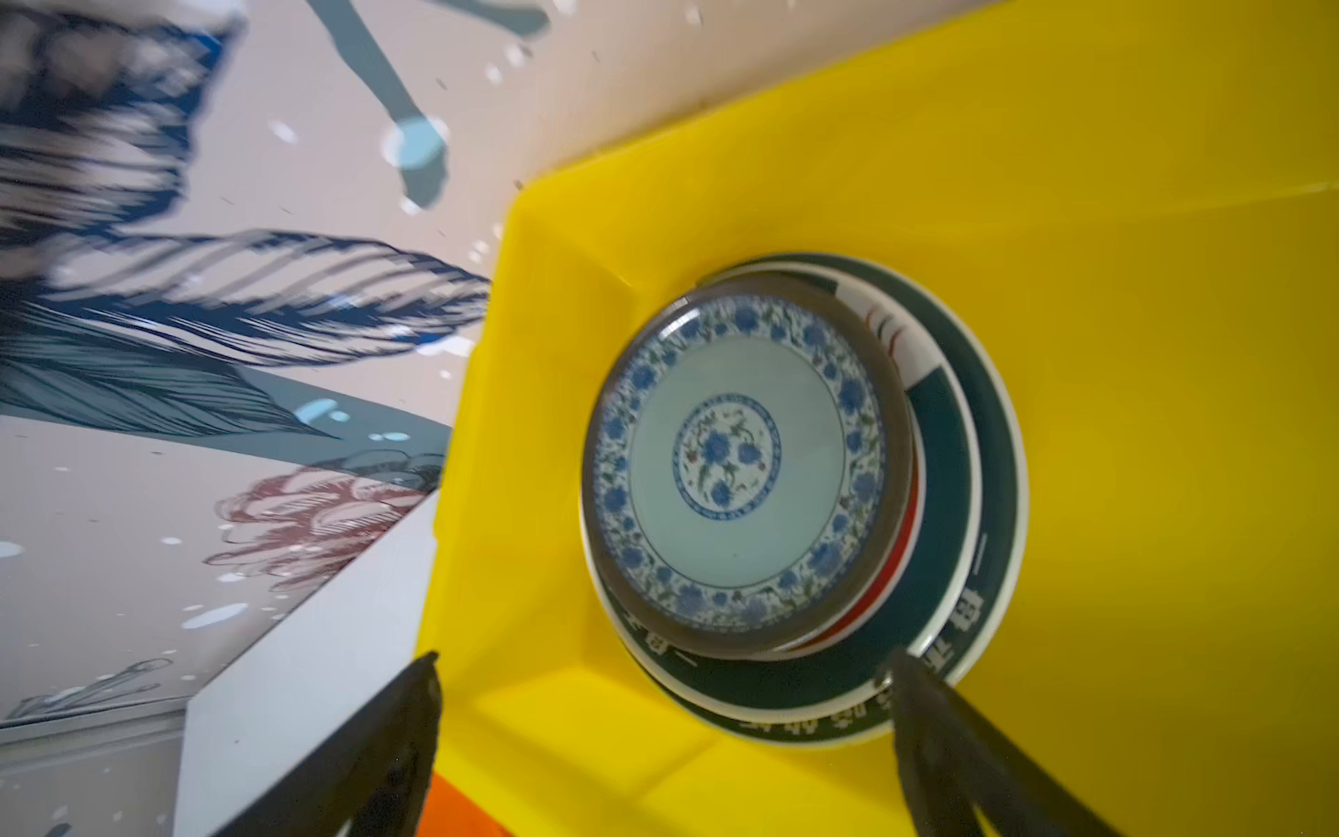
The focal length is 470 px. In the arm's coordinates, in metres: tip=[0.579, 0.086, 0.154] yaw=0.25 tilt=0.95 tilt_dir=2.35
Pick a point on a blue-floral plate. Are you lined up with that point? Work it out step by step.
Blue-floral plate: pixel (740, 465)
Going straight down, the gripper lands at: (823, 637)
Error right in the picture: about -0.031 m
Error up in the picture: about 0.064 m
Picture right, in the arm's axes = (cos(yaw), sin(yaw)) = (cos(0.25), sin(0.25)) = (0.969, 0.247)
Picture up, in the arm's axes = (-sin(yaw), cos(yaw)) = (-0.247, 0.969)
Move = error right * picture right + error up * picture up = -0.031 * (0.969, 0.247) + 0.064 * (-0.247, 0.969) = (-0.046, 0.054) m
Target = tip + move = (0.579, 0.086) + (-0.046, 0.054) = (0.533, 0.140) m
Distance to move = sqrt((-0.046)^2 + 0.054^2) = 0.071 m
Lined up (within 0.02 m)? 0.071 >= 0.02, so no
